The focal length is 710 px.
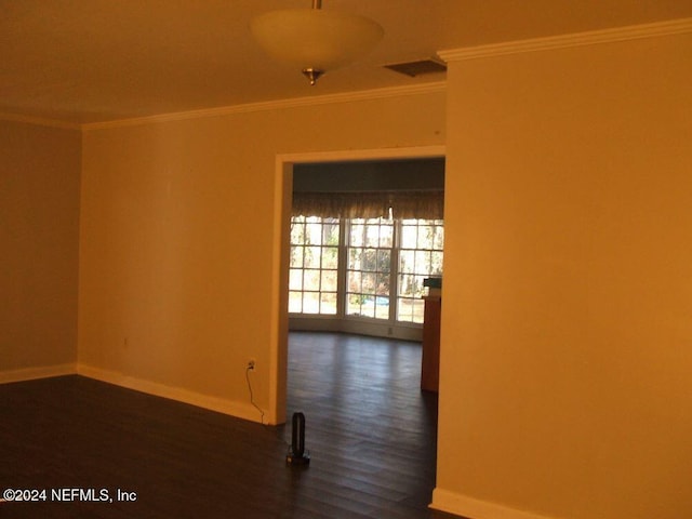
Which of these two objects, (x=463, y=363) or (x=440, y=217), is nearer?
(x=463, y=363)

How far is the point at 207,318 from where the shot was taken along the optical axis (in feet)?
19.5

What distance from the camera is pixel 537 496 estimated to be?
3555 mm

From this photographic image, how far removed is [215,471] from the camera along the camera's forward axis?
14.3ft

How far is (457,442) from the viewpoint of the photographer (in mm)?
3803

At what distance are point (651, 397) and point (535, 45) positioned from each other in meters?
1.77

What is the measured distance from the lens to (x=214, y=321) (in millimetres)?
5887

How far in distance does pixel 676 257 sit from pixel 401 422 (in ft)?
9.96

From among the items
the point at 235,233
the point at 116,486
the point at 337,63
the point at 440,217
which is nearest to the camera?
the point at 337,63

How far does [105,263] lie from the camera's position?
684 cm

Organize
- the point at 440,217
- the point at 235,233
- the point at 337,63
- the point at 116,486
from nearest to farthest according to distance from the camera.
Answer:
the point at 337,63 < the point at 116,486 < the point at 235,233 < the point at 440,217

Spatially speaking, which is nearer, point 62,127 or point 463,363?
point 463,363

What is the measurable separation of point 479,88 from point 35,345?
5.03 meters

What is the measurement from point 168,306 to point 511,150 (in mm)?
3680

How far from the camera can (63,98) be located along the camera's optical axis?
563 cm

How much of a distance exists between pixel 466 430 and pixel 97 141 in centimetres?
481

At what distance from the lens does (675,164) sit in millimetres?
3186

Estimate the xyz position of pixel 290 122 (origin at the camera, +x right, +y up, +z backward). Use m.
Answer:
(-0.42, 1.03, -5.36)

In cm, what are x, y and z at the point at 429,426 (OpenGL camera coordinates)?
(66, -132, -564)

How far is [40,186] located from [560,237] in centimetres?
514

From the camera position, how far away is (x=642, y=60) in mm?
3271

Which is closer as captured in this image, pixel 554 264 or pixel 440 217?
pixel 554 264

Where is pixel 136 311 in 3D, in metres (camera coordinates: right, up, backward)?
(-1.92, -0.48, -6.53)
